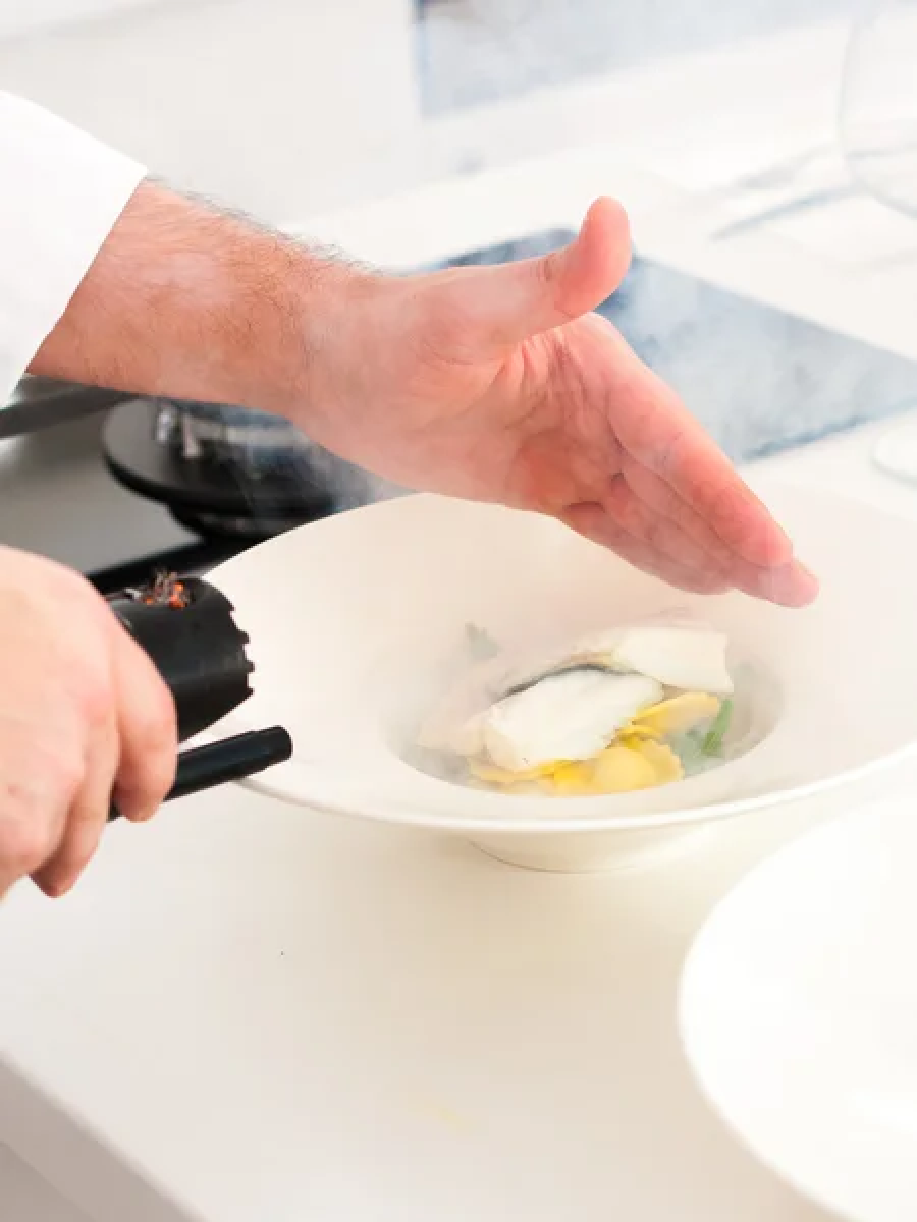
1. Determine the physical width of the white fish fillet at (610, 652).
(A) 1.0 inches
(B) 1.6 inches
(B)
2. Tell me the width of the black smoking gun in the real world.
(A) 2.5 inches
(B) 1.7 inches
(A)
3. Which has the larger depth value, the white fish fillet at (610, 652) or the black smoking gun?
(A) the black smoking gun
(B) the white fish fillet
(B)
